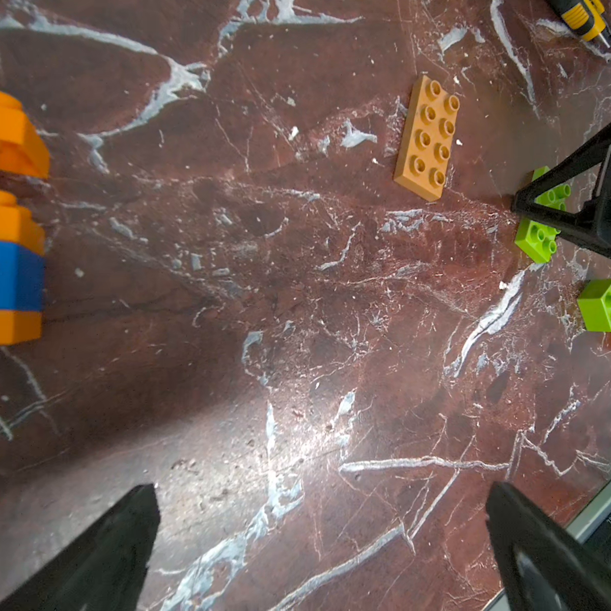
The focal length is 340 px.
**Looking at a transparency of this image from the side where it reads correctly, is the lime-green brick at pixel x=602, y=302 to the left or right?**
right

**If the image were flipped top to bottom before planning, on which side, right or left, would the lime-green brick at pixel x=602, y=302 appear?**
right

